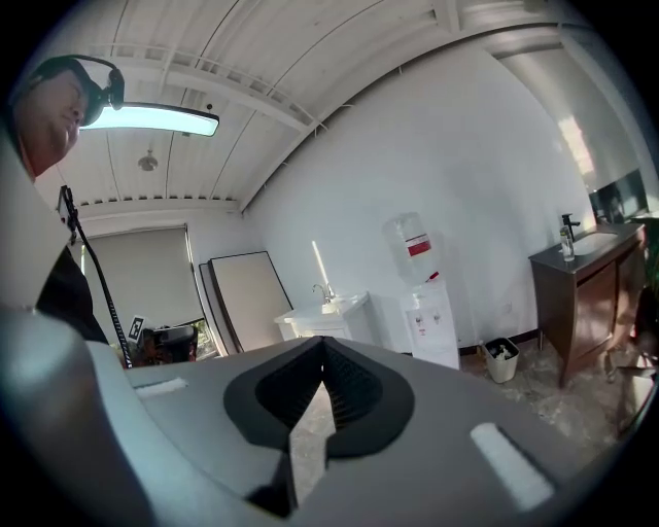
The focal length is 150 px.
sensor-to-surface at [308, 130] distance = 1.49 m
the surface at [399, 310] observed depth = 1.36 m
the surface at [375, 289] depth (from camera) = 1.49 m
true distance the surface at [183, 240] to the surface at [399, 310] = 3.25 m
the surface at [183, 240] or the surface at [345, 317] farther away = The surface at [183, 240]
the surface at [282, 262] or the surface at [418, 181] nearer camera = The surface at [418, 181]
direct distance the surface at [282, 262]–the surface at [308, 130] = 1.84 m
